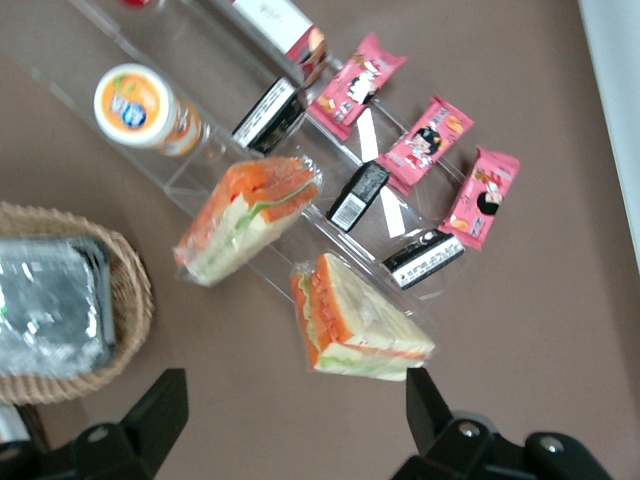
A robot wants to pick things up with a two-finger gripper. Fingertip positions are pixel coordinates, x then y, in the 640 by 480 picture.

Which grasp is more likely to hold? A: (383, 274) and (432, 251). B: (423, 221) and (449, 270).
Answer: B

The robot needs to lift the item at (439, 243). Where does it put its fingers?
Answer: [[404, 235], [431, 278]]

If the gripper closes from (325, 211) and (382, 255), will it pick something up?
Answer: No

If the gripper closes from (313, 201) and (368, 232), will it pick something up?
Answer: No

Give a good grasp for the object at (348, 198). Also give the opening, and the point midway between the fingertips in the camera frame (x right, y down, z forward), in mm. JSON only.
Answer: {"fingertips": [[344, 169], [384, 201]], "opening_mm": 53, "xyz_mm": [42, -57, 402]}

